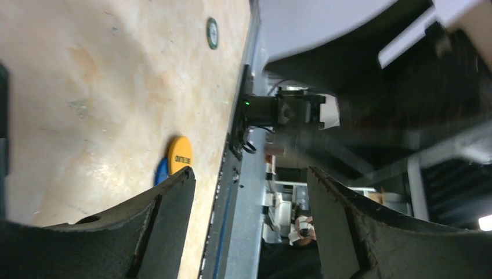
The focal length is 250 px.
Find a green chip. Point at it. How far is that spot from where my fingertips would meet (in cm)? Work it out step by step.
Where the fingertips would meet: at (250, 172), depth: about 14.9 cm
Green chip: at (212, 28), depth: about 33.0 cm
Ahead = object depth - fingertip depth = 33.0 - 14.9 = 18.1 cm
Right of the fingertips: about -5.0 cm
Down from the fingertips: about -16.5 cm
Total distance = sqrt(ahead^2 + right^2 + down^2) = sqrt(18.1^2 + (-5.0)^2 + (-16.5)^2) = 25.0 cm
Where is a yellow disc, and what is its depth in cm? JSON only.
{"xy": [180, 155], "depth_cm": 24.6}
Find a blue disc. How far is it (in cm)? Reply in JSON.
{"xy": [163, 168], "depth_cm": 22.4}
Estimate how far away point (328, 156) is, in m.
0.173
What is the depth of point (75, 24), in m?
0.133
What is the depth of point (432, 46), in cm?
16.4
